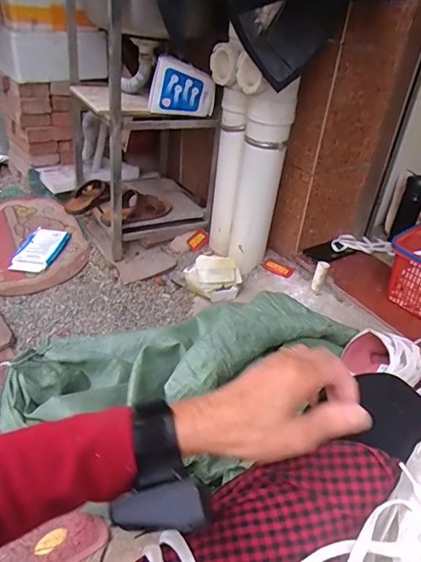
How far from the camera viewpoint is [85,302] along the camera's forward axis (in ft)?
3.950

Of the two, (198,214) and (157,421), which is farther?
(198,214)

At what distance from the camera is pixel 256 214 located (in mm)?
1202

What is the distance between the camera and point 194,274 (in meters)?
1.186

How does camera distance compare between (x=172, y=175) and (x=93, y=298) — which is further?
(x=172, y=175)

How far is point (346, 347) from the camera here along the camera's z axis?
37.32 inches

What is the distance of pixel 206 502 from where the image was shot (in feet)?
1.020

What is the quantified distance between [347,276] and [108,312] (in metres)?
0.653

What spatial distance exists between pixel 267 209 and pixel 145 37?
0.567m

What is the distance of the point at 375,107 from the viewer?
1.105 metres

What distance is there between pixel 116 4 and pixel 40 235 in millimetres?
726

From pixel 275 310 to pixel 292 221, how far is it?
39.7 centimetres

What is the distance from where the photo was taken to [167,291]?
126.6 centimetres

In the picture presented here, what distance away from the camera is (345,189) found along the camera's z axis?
1.230 meters

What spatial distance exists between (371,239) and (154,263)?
0.666 meters

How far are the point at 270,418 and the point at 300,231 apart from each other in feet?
3.158

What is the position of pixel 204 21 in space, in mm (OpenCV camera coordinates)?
(-15, -643, 1088)

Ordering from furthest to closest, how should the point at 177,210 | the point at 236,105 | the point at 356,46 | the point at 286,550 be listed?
the point at 177,210
the point at 236,105
the point at 356,46
the point at 286,550

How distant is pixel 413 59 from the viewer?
3.439 ft

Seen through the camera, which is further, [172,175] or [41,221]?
[172,175]

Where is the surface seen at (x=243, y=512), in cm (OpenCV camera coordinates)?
(2.9, 19.9, 37.7)

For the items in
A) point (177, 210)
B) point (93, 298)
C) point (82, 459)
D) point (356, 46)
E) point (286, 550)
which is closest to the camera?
point (82, 459)

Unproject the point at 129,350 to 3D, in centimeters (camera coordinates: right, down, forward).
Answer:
(-19.3, 16.7, 104.6)
